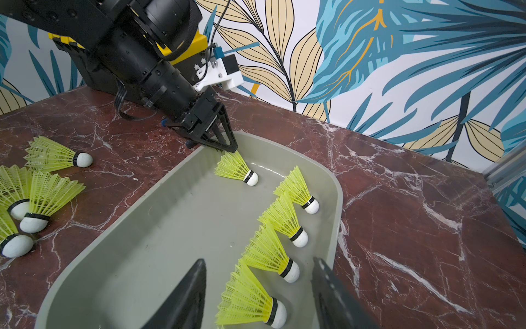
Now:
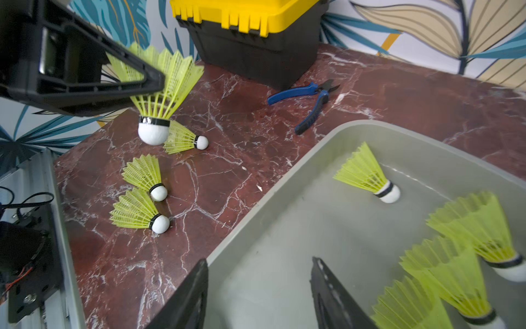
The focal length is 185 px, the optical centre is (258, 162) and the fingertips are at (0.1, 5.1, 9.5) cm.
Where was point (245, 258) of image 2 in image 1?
[132, 253]
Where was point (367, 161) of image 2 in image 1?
[235, 157]
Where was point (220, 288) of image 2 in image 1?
[102, 288]
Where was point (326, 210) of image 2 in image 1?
[209, 199]
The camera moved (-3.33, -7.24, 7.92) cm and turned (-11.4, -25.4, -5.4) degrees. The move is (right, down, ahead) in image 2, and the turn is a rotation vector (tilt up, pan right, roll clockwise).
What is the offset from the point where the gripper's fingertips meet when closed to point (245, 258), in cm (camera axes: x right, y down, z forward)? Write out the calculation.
Match in image 1: (132, 253)
Lens distortion: small
Corrected for the turn = (132, 253) rotated by (11.4, 25.4, 5.4) degrees = (229, 194)
Shift in y = 194 - 258 = -64 px
Pixels from centre = 194 - 162 = 32 px
Depth = (focal length × move down - pixels from centre × move ahead) / shift = (185 × (-7.24) - 32 × 7.92) / (-64) = (-1339.4 - 253.44) / (-64) = -1592.84 / (-64) = 24.9 cm
Right of the camera ≈ -1.8 cm
Down from the camera ≈ 12.1 cm
From the fingertips = (right, down, depth) - fingertips = (-1.8, 12.1, 24.9) - (0.1, 5.1, 9.5) = (-1.9, 7.0, 15.4) cm
Is that point where the fingertips would close? no
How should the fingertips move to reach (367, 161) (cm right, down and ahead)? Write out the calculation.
Match in image 1: (235, 157)
Lens distortion: small
Corrected for the turn = (235, 157) rotated by (11.4, 25.4, 5.4) degrees = (322, 120)
Shift in x = 322 - 367 = -45 px
Pixels from centre = 322 - 258 = 64 px
Depth = (focal length × move right - pixels from centre × move ahead) / shift = (185 × (-3.33) - 64 × 7.92) / (-45) = (-616.05 - 506.88) / (-45) = -1122.93 / (-45) = 25.0 cm
Right of the camera = (x - centre x) × depth / focal length = (367 - 258) × 25.0 / 185 = 14.7 cm
Down from the camera = (y - centre y) × depth / focal length = (161 - 162) × 25.0 / 185 = -0.1 cm
From the fingertips = (right, down, depth) - fingertips = (14.7, -0.1, 25.0) - (0.1, 5.1, 9.5) = (14.6, -5.2, 15.5) cm
Is that point where the fingertips would close? no
